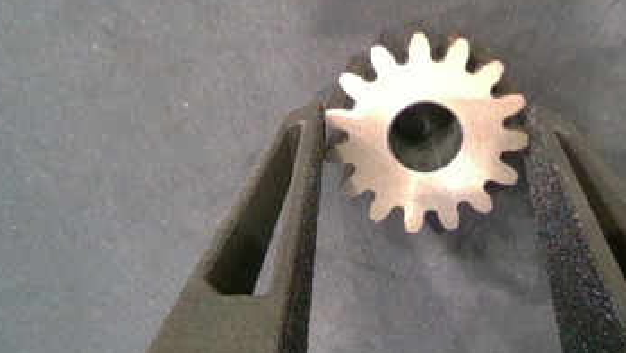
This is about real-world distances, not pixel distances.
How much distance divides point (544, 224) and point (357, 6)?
0.213 feet

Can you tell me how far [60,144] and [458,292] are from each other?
0.372ft

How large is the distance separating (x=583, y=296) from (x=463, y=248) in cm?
6.7

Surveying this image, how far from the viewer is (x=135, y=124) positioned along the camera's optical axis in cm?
15.5

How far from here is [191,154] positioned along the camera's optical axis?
15.5 centimetres

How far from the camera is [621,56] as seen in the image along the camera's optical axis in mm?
127

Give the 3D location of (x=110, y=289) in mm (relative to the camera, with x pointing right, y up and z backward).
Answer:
(-57, -32, -176)

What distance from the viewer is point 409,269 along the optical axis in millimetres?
157

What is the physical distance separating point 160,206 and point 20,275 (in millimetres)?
50

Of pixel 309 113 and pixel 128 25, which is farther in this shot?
pixel 128 25

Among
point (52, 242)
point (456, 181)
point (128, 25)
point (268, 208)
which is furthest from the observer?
point (52, 242)

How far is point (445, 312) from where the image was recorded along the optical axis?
0.526 ft

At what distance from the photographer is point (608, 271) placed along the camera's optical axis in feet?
0.254

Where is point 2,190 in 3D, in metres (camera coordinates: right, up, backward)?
(-0.084, -0.004, -0.169)

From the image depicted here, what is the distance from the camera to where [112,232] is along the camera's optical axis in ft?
0.552

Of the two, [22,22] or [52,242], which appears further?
[52,242]

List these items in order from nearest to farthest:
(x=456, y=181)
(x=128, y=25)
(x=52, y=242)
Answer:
1. (x=456, y=181)
2. (x=128, y=25)
3. (x=52, y=242)

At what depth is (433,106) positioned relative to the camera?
5.22 inches

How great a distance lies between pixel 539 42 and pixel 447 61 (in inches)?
1.08

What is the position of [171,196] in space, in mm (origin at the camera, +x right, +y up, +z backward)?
(-37, -5, -161)

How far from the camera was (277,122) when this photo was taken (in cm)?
14.8

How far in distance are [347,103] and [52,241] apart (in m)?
0.097
